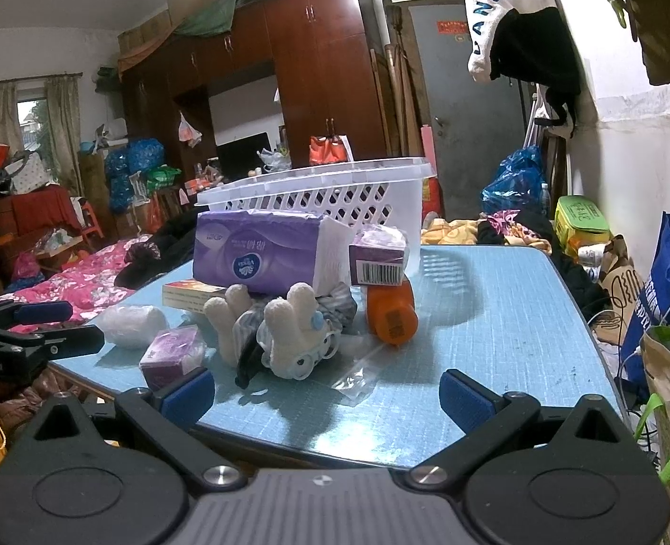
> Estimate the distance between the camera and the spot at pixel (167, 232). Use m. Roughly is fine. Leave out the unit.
1.62
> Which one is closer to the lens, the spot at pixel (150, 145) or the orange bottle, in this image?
orange bottle
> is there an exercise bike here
No.
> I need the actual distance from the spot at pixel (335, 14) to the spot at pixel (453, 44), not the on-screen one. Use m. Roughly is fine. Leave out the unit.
0.93
